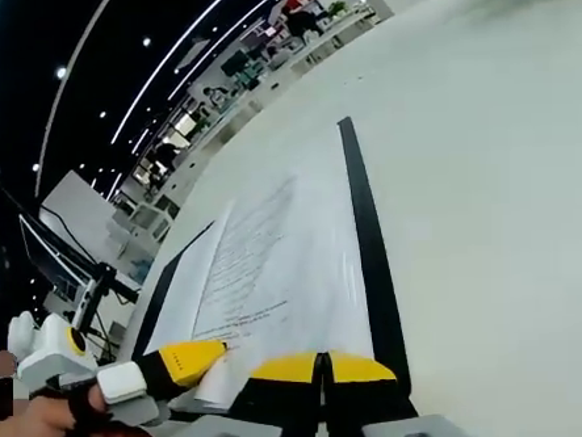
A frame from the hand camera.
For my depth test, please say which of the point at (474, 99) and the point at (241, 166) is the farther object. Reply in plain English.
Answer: That's the point at (241, 166).
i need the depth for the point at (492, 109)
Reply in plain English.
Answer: Its depth is about 15.6 cm.
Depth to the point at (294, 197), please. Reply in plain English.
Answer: It's roughly 26.5 cm from the lens.
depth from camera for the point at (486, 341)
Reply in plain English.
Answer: About 8.2 cm.
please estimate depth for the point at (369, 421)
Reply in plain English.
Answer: The point at (369, 421) sits about 5.7 cm away.
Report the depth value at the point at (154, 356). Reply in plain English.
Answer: That's 15.3 cm.
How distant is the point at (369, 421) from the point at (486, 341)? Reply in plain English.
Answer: The distance is about 6.3 cm.
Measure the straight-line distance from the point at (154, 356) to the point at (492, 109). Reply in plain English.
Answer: It's about 29.8 cm.
